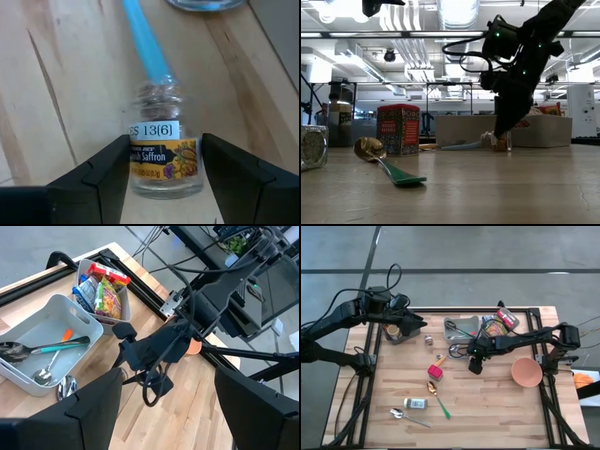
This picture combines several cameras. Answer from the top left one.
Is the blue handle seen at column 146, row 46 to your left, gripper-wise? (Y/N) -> Y.
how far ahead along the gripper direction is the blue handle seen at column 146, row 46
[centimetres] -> 4.7 centimetres ahead.
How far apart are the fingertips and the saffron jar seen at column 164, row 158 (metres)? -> The gap is 0.017 metres.
